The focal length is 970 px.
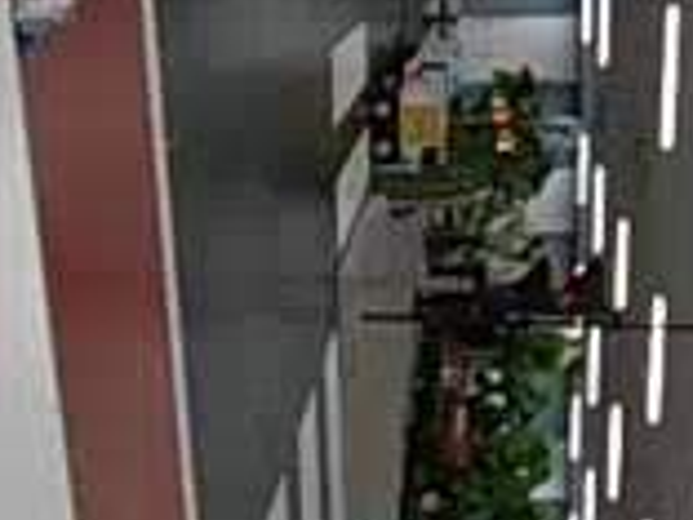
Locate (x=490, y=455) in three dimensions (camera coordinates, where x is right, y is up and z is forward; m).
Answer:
(1.353, -1.831, 9.457)

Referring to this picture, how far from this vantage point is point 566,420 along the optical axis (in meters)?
9.478

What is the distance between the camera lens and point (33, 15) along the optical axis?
6.515ft

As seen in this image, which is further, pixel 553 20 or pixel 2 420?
pixel 553 20

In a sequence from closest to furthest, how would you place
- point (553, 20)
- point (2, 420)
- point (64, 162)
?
point (2, 420)
point (64, 162)
point (553, 20)

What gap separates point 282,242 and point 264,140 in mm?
675

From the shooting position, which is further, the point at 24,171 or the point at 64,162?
the point at 64,162

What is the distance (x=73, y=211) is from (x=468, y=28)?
23.985ft

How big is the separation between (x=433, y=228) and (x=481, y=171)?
0.736m

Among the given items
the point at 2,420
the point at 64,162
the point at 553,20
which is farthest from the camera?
the point at 553,20

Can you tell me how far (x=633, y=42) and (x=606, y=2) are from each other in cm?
44.3

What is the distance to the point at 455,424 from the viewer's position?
947.4 centimetres

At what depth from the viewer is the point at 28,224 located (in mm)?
491

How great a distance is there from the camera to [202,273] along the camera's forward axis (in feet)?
12.470

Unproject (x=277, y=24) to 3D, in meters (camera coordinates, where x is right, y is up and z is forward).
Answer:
(-0.364, 1.234, 4.929)

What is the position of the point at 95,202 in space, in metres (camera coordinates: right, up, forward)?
(-0.754, 0.176, 2.849)

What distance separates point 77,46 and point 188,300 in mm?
1264

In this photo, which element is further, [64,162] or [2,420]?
[64,162]

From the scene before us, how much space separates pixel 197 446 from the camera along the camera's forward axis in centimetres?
380.0

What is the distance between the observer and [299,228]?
18.281ft

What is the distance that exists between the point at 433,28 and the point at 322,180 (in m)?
3.824

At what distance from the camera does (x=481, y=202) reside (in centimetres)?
927.4

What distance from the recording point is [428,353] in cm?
952.6
